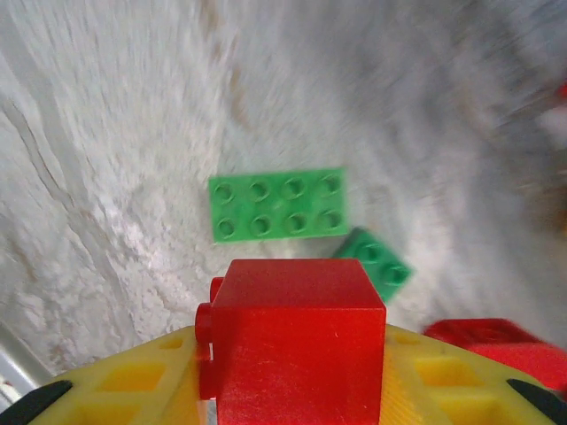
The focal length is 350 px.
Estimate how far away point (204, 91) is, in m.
0.177
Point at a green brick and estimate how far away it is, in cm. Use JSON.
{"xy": [298, 204], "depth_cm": 16.0}
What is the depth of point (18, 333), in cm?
18.4
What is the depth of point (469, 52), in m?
0.177
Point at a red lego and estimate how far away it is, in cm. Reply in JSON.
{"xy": [294, 328], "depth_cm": 7.4}
